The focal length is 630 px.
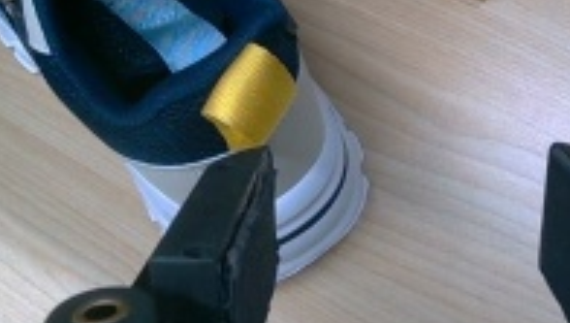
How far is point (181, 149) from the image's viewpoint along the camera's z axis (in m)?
0.174

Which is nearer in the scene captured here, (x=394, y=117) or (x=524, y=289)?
(x=524, y=289)

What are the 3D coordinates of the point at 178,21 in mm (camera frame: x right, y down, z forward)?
(-35, -47, 218)

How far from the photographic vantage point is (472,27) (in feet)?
0.884

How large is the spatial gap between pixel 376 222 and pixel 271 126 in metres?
0.107

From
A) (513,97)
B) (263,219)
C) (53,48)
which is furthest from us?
(513,97)

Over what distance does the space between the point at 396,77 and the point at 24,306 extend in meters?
0.173

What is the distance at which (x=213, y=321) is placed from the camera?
2.94 inches

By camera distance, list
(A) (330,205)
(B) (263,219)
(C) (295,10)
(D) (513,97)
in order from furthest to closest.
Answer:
(C) (295,10), (D) (513,97), (A) (330,205), (B) (263,219)

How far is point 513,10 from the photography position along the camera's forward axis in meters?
0.270

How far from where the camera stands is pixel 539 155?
0.810ft

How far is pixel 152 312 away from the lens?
0.230 ft

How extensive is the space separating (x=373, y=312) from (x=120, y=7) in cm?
14.2

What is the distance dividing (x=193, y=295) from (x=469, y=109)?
0.206m

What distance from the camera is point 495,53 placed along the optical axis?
26.4 cm

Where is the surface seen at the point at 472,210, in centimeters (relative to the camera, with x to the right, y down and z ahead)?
(7.4, 2.0, 24.3)

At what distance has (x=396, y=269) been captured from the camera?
24.0 centimetres

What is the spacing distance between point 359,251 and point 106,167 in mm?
109

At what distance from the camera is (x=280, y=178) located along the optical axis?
203 mm

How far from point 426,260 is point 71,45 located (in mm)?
145

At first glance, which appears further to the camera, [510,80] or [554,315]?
[510,80]

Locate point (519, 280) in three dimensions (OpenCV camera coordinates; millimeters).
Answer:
(89, 46, 233)
